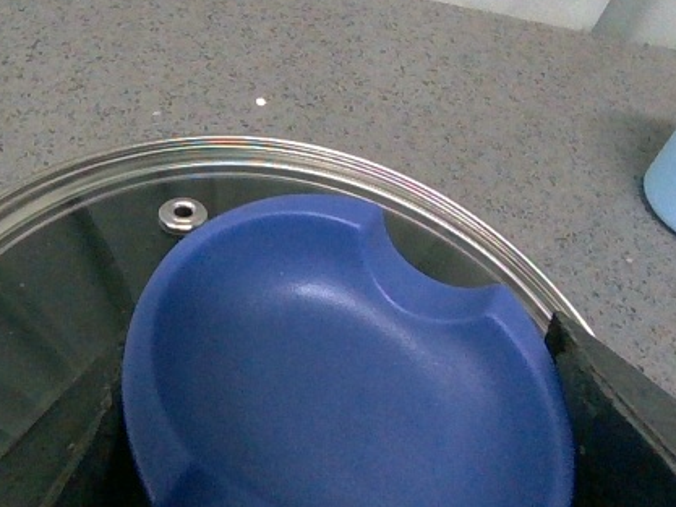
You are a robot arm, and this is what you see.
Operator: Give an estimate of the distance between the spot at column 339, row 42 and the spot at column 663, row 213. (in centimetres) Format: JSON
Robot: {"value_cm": 18.9}
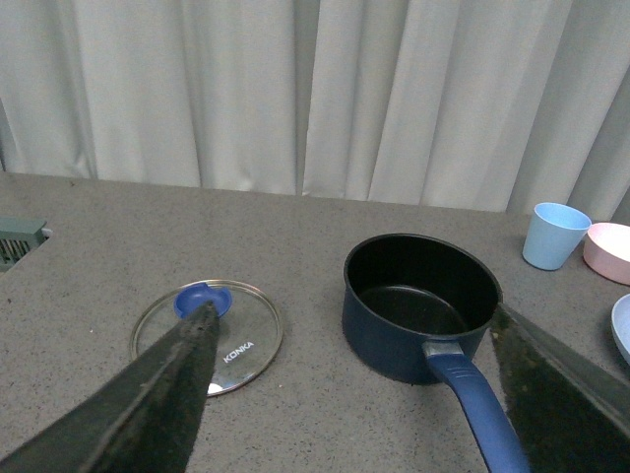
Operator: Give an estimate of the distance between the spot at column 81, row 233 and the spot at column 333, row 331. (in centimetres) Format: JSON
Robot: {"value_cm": 42.4}
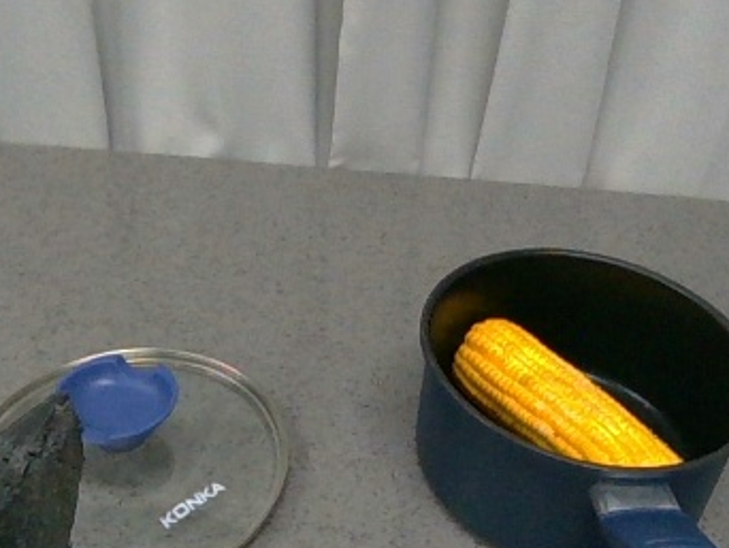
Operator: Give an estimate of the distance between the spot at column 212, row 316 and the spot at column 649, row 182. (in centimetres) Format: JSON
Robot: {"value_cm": 40.7}
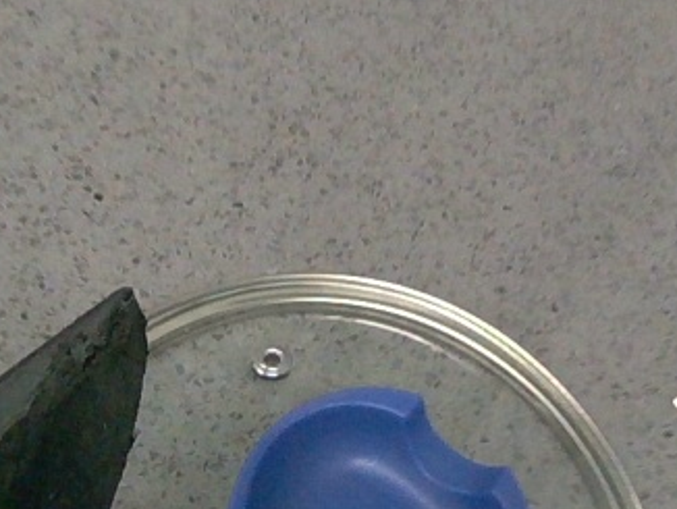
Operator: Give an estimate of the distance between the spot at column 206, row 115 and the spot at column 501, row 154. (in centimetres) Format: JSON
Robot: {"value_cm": 10.7}
